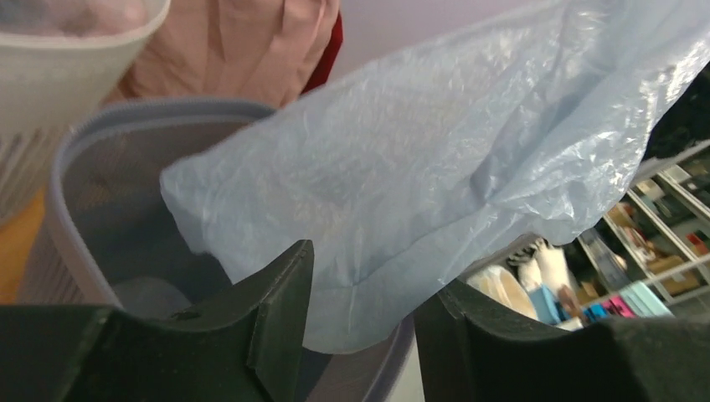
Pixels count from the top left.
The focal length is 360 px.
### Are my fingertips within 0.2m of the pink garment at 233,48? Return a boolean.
False

